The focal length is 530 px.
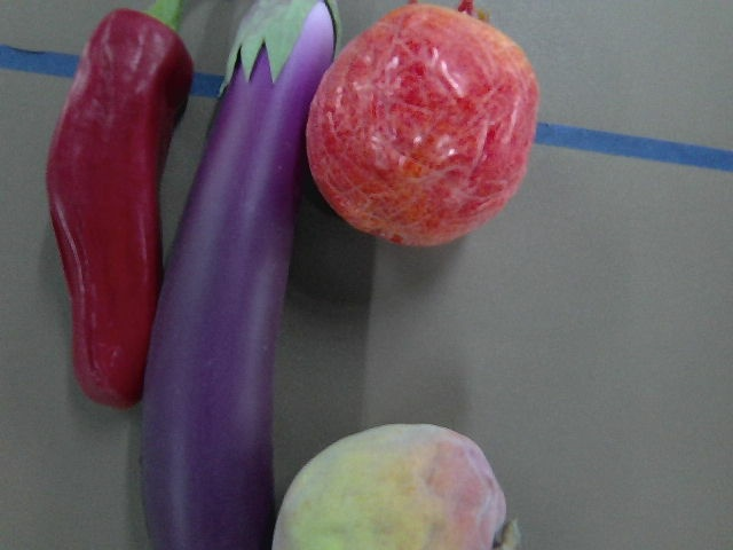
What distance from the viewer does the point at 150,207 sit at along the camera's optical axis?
0.18 metres

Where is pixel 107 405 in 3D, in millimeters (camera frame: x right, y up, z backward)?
(-88, -45, -180)

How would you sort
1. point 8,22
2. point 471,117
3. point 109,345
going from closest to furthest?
1. point 471,117
2. point 109,345
3. point 8,22

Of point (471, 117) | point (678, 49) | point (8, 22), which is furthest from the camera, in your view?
point (678, 49)

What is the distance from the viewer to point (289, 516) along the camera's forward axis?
0.502 ft

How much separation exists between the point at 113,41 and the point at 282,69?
0.06m

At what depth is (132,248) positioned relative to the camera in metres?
0.17

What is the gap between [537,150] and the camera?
22.6 centimetres

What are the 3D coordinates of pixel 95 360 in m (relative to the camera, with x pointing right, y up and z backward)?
(-0.088, -0.028, -0.171)

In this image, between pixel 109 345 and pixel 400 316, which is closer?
pixel 109 345

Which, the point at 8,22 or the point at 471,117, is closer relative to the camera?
the point at 471,117

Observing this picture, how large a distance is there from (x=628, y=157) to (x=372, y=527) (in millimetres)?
185

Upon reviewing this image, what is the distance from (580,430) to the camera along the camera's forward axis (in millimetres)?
211

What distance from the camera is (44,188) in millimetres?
201

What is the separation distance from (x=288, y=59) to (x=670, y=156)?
0.557 feet

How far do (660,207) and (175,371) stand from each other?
205mm

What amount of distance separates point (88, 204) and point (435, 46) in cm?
12.0

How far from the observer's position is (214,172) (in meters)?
0.17

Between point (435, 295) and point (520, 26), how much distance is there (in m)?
0.13

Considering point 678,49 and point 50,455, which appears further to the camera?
point 678,49

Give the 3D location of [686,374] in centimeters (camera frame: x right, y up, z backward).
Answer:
(13.3, -4.2, -21.9)

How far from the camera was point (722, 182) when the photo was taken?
233 mm

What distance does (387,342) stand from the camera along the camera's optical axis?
208 millimetres
